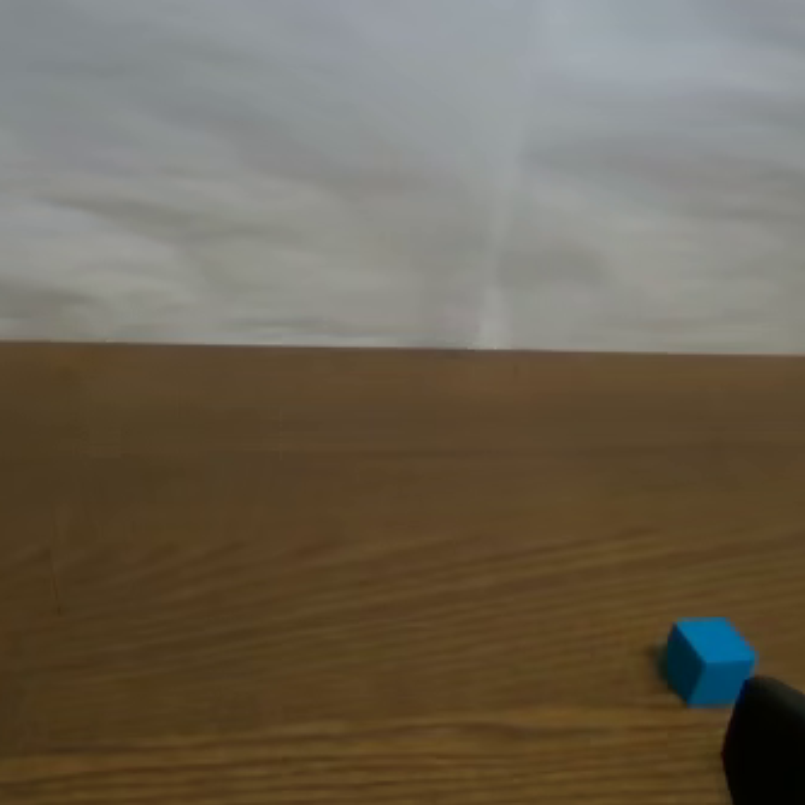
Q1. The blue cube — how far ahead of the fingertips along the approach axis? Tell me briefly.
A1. I'd say 19.3cm.

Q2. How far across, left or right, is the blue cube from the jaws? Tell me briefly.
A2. About 14.5cm right, I think.

